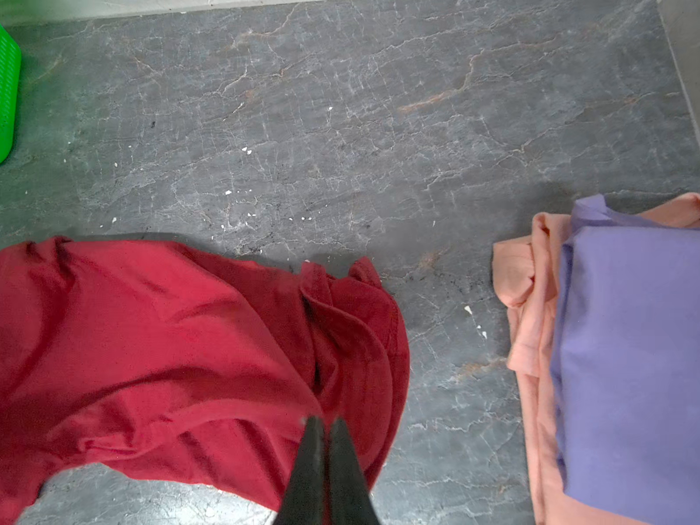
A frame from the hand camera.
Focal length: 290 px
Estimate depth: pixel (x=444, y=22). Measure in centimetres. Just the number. 37
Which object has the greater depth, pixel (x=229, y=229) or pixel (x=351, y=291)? pixel (x=229, y=229)
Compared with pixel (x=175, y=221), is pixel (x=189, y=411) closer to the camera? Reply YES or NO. YES
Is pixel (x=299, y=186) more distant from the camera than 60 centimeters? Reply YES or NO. NO
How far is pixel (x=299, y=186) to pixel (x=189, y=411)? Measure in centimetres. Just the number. 23
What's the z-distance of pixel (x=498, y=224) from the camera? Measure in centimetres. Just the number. 31
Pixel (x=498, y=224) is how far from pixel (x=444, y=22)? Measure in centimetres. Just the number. 25
